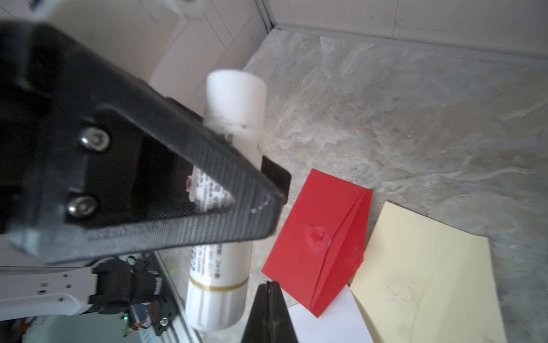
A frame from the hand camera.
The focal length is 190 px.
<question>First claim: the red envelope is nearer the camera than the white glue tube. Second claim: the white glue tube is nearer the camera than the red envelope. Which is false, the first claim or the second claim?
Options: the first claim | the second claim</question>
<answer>the first claim</answer>
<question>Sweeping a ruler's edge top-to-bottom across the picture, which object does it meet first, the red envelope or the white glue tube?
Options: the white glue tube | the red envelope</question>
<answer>the white glue tube</answer>
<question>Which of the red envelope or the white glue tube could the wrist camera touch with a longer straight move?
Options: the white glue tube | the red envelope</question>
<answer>the red envelope</answer>
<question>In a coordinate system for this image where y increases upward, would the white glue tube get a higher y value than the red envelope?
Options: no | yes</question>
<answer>yes</answer>
